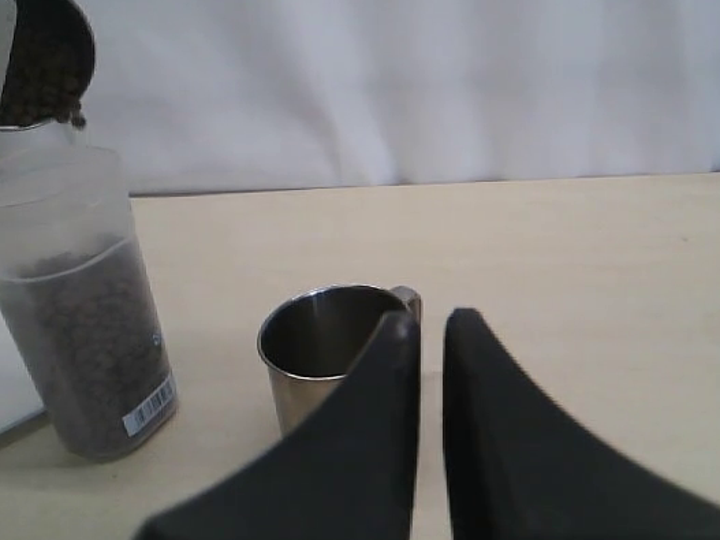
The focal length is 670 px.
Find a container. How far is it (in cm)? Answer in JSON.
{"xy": [56, 249], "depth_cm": 34.6}
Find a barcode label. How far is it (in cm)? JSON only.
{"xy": [159, 399], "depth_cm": 41.5}
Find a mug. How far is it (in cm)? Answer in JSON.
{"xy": [317, 334], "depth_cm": 39.8}
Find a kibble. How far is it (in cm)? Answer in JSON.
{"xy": [79, 315], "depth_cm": 36.4}
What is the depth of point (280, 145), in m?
0.70
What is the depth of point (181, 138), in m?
0.71
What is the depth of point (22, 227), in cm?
33.6
